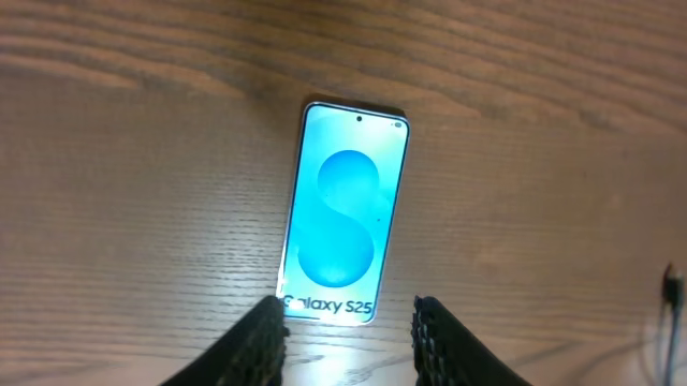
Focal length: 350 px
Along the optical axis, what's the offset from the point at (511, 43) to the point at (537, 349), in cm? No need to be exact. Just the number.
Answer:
5
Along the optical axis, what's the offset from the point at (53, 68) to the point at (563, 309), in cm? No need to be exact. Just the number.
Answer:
9
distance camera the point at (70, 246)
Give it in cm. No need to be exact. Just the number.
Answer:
21
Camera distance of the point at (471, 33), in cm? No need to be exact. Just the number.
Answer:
23
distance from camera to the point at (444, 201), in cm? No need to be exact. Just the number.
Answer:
25
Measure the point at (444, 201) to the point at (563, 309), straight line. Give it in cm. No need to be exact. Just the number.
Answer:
15
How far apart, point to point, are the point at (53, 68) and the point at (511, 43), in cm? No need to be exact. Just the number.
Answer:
28
